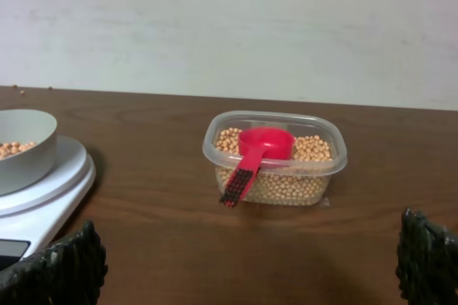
the red scoop @ (265,143) lateral side relative to the gripper: Right.
the scale @ (5,226) left-right relation to gripper: Left.
tool tip to the scale @ (5,226) along axis: 0.148 meters.
the red scoop @ (265,143) forward separation from fingertips along the gripper's pointing direction: 0.242 meters.
